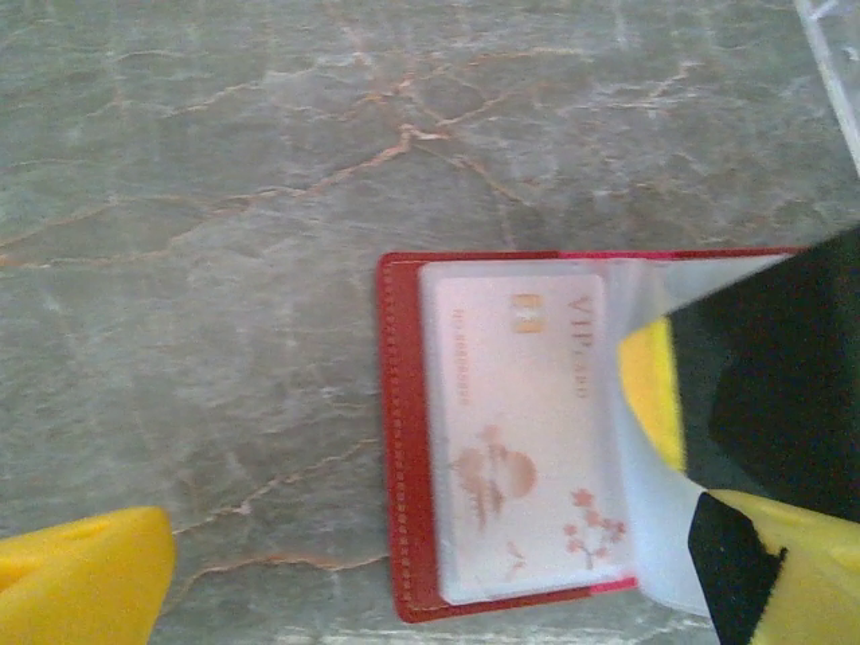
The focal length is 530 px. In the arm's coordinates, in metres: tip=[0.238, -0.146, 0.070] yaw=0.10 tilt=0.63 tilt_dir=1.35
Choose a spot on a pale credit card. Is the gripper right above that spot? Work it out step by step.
Pale credit card: at (530, 509)
Going straight down, the gripper lands at: (388, 474)
Offset right in the picture ≈ 0.039 m
Offset up in the picture ≈ -0.010 m
Picture right, in the arm's axes = (cos(yaw), sin(yaw)) = (cos(0.10), sin(0.10)) = (0.995, 0.100)
Picture up, in the arm's axes = (-sin(yaw), cos(yaw)) = (-0.100, 0.995)
Move = offset right · picture right + offset up · picture up = 0.039 · (0.995, 0.100) + (-0.010) · (-0.100, 0.995) = (0.040, -0.006) m
Target = tip + move = (0.238, -0.146) + (0.040, -0.006) = (0.278, -0.152) m
Length of the move = √(0.040² + (-0.006)²) = 0.040 m
Lined up (within 0.02 m)? 0.040 ≥ 0.02, so no
